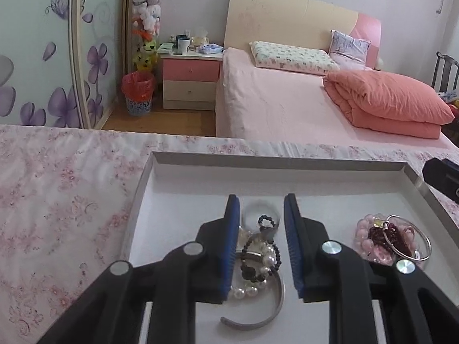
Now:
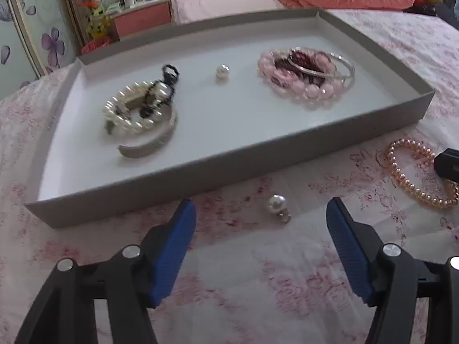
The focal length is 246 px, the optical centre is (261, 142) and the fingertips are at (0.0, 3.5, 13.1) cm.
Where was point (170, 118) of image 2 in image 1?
[280, 298]
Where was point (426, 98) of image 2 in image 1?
out of view
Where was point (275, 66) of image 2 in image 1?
[371, 240]
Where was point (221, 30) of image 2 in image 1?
[313, 172]
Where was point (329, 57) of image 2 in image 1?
[414, 231]
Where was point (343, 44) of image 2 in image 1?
[422, 212]
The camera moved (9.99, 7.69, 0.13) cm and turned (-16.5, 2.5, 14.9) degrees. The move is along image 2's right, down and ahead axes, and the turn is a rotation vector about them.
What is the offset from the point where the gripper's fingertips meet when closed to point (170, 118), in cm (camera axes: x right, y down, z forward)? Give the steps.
Match in image 1: (280, 298)
Lens distortion: too large to triangulate
Depth ≈ 18.6 cm
Right of the camera ≈ -7.3 cm
Down from the camera ≈ -1.9 cm
Offset = (right, down, depth) - fingertips = (-7.3, -1.9, 18.6) - (0.0, 3.5, 13.1) = (-7.3, -5.4, 5.5) cm
If I closed now, would that point be between the fingertips? no
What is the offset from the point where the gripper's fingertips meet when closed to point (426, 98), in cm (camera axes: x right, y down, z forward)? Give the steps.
Match in image 1: out of view, so can't triangulate
Depth ≈ 16.9 cm
Right of the camera ≈ 13.7 cm
Down from the camera ≈ -3.7 cm
Offset = (right, down, depth) - fingertips = (13.7, -3.7, 16.9) - (0.0, 3.5, 13.1) = (13.7, -7.2, 3.8) cm
If I closed now, would that point be between the fingertips? no
